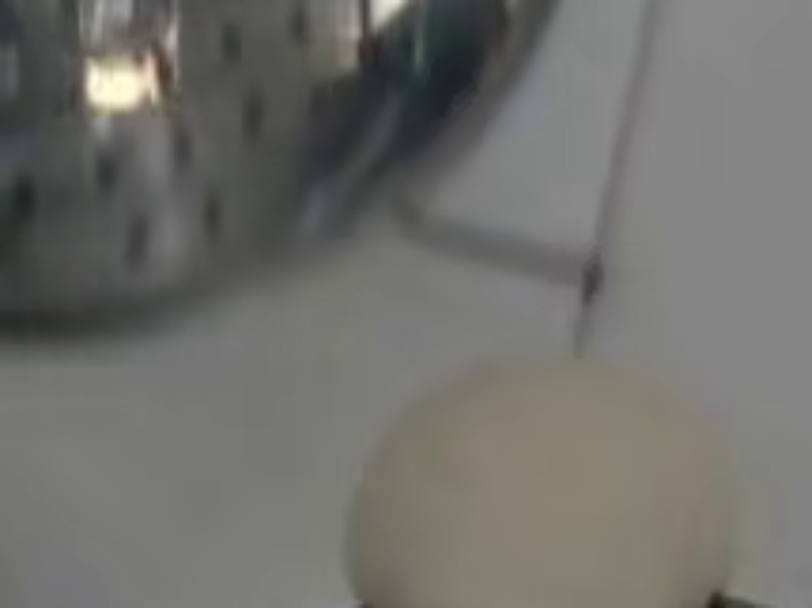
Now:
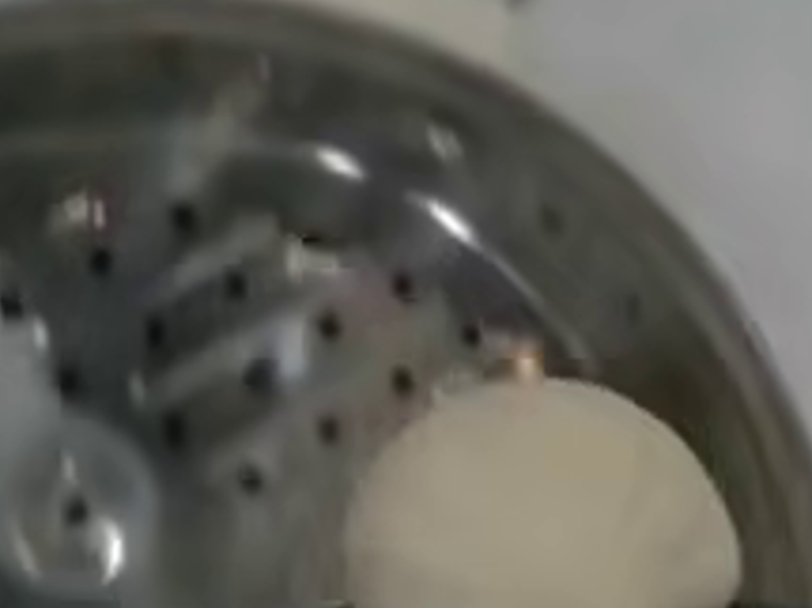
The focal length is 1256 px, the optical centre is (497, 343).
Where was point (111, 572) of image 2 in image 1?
out of view
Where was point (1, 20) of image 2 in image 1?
out of view
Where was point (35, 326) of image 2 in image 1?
out of view
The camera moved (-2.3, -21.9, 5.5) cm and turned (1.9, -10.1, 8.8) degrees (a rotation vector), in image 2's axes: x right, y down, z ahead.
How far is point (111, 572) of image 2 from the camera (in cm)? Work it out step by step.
Same point in image 1: out of view, so can't triangulate
Depth ≈ 30.5 cm
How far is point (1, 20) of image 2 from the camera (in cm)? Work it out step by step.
Same point in image 1: out of view, so can't triangulate
Depth ≈ 24.9 cm
